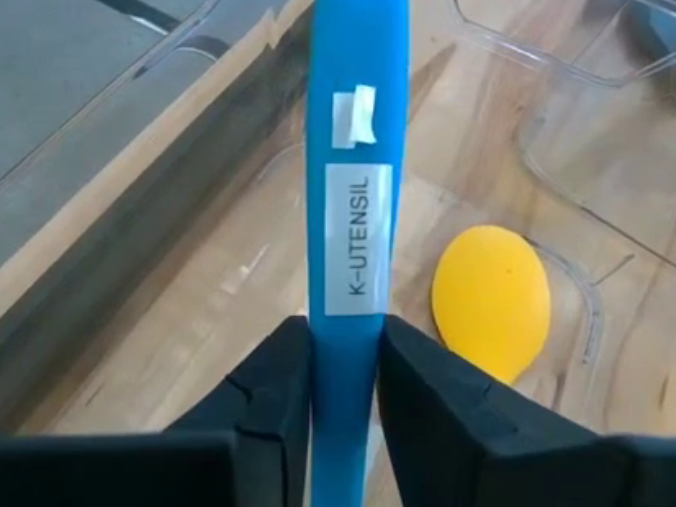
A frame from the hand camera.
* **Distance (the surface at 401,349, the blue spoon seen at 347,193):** 2.7 centimetres
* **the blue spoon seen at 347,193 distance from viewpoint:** 8.3 centimetres
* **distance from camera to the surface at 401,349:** 8.7 centimetres
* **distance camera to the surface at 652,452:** 3.8 centimetres
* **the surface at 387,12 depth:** 7.6 centimetres
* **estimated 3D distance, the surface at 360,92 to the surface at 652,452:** 5.8 centimetres
